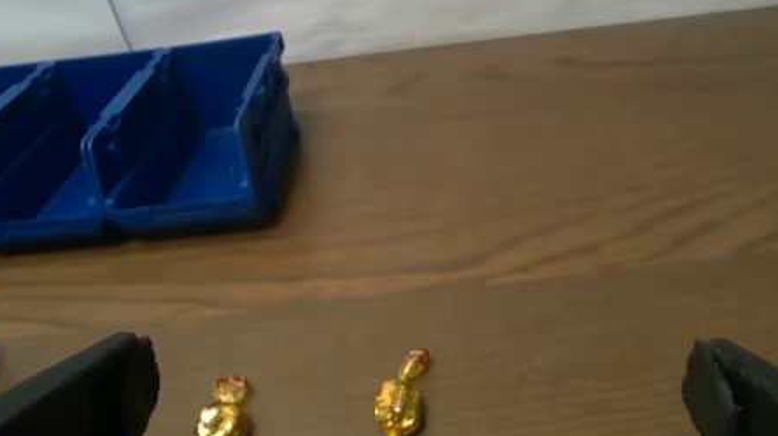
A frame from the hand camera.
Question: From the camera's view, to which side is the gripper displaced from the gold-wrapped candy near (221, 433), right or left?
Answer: right

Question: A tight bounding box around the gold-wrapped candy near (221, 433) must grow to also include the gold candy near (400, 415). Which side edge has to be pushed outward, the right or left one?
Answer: right

